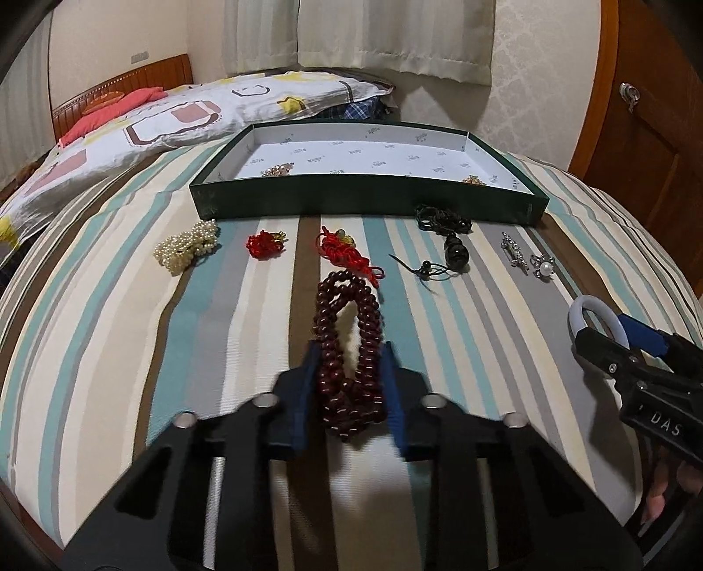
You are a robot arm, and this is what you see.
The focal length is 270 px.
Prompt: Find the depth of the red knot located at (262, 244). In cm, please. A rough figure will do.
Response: ~17 cm

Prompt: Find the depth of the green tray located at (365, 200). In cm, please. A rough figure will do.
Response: ~21 cm

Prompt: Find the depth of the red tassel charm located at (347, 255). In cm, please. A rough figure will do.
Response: ~17 cm

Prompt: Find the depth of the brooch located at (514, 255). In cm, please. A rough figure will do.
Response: ~19 cm

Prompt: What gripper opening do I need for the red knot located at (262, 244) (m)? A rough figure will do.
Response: ~0.03 m

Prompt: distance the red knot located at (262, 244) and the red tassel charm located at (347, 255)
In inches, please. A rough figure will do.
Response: ~2 in

